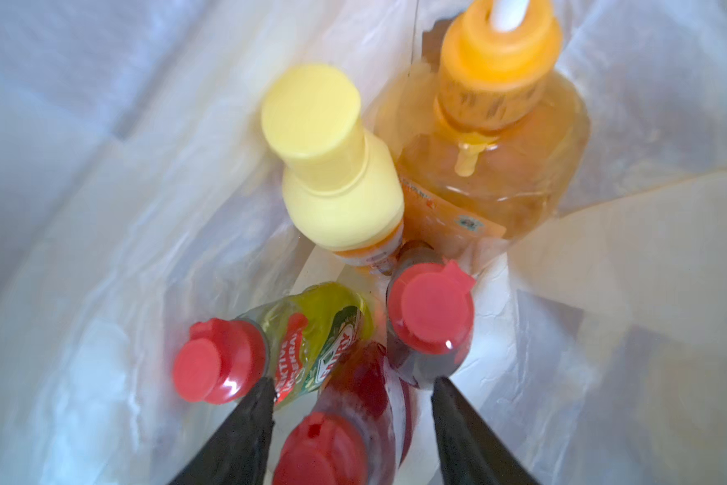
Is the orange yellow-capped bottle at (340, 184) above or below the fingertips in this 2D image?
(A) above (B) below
(A) above

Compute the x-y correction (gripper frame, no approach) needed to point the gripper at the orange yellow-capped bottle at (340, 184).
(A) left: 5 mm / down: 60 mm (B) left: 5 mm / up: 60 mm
(B) left: 5 mm / up: 60 mm

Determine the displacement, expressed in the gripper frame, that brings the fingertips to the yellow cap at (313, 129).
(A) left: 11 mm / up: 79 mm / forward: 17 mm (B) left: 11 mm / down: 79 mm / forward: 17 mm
(A) left: 11 mm / up: 79 mm / forward: 17 mm

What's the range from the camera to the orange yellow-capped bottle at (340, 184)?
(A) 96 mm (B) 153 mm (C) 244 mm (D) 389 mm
(A) 96 mm

